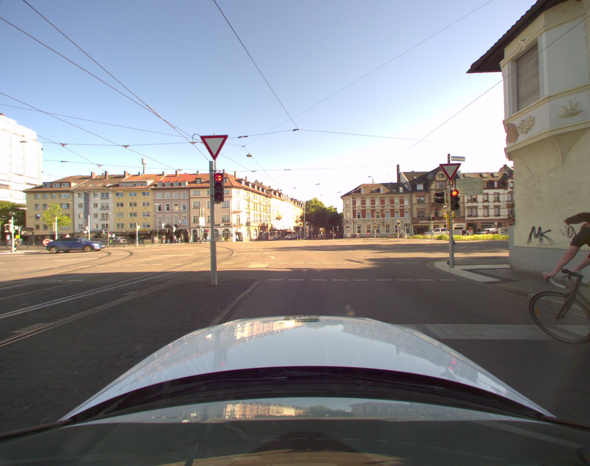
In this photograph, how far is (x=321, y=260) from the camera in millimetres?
11635

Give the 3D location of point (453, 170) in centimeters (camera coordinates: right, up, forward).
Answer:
(628, 246, 899)

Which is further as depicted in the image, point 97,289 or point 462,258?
point 462,258

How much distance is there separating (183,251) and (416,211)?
183 feet

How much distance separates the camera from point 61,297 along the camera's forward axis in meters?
5.29

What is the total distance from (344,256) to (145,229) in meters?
62.6

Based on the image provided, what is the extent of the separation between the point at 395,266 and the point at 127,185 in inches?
2815

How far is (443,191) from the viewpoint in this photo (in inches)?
353

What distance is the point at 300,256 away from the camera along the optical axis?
1351 cm

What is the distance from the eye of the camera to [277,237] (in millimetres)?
68489

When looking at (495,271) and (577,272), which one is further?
(495,271)

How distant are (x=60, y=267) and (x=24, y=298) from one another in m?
8.32

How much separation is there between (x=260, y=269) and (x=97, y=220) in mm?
72229

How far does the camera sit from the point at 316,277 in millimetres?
7299

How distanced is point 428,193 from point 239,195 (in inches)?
1951

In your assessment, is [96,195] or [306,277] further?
[96,195]

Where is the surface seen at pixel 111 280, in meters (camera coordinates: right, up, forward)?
(-6.13, -1.57, 7.20)

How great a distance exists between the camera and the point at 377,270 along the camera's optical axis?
857cm

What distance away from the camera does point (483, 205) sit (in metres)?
56.9

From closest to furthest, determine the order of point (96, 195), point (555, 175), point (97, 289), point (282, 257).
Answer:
1. point (97, 289)
2. point (555, 175)
3. point (282, 257)
4. point (96, 195)

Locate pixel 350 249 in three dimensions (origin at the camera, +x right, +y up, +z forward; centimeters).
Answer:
(415, -145, 1783)

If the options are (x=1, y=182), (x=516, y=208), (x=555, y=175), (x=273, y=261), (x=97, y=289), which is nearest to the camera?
(x=97, y=289)

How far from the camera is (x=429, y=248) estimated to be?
1828 centimetres
